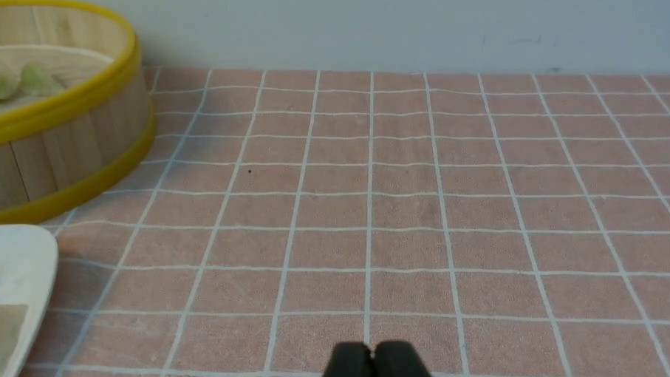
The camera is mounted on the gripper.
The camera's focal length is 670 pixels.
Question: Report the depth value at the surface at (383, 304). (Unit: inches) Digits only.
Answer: 14.1

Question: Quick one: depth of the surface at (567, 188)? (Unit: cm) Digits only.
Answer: 45.3

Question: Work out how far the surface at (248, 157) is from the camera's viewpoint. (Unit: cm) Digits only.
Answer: 49.7

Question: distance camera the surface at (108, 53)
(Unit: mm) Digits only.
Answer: 567

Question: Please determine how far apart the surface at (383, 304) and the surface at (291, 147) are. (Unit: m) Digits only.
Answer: 0.184

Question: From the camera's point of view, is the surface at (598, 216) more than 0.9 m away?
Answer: no

